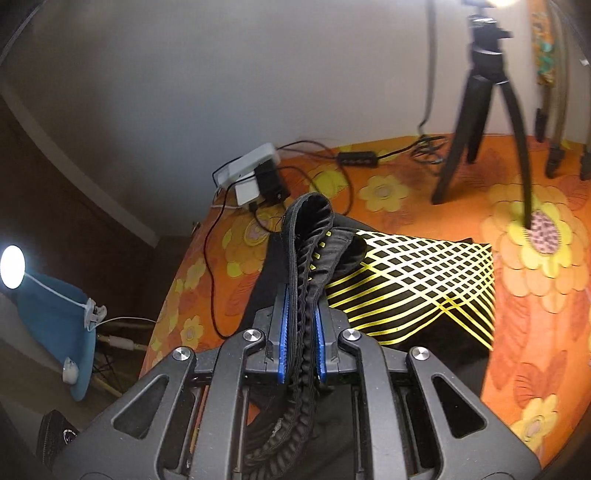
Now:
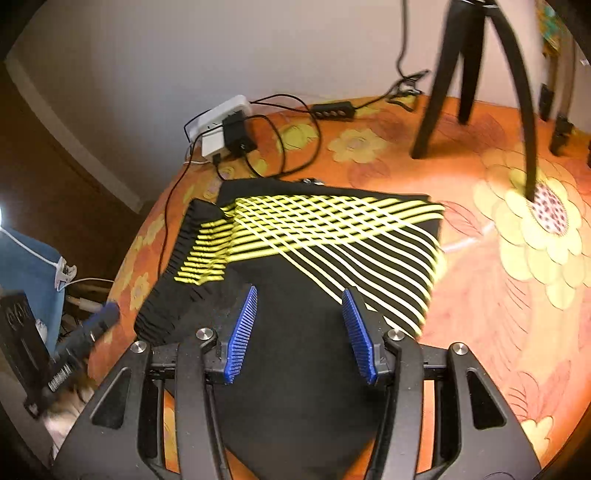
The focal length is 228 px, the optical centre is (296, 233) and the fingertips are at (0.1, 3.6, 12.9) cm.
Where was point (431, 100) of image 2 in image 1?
[447, 158]
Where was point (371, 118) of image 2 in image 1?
[393, 163]
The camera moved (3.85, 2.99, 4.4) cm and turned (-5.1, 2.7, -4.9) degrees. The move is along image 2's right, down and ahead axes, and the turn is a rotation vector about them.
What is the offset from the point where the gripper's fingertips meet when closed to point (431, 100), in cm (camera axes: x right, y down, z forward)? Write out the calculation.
Same point in image 1: (447, 158)
Lens distortion: too large to triangulate
Depth by eye: about 13.3 cm
Right of the camera: about 10.6 cm
Down from the camera: about -10.5 cm
From the fingertips = (right, down, depth) - fingertips = (10.6, -10.5, 13.3) - (0.1, 3.6, 12.9) = (10.5, -14.1, 0.4) cm
Would the fingertips close on that exact spot? no
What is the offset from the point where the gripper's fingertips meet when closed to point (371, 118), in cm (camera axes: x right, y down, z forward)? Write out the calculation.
Same point in image 1: (393, 163)
Lens distortion: too large to triangulate
Depth by eye: about 24.7 cm
Right of the camera: about 9.4 cm
Down from the camera: about -14.4 cm
From the fingertips = (right, down, depth) - fingertips = (9.4, -14.4, 24.7) - (0.1, 3.6, 12.9) = (9.3, -18.0, 11.8) cm
Would the fingertips close on that exact spot? no
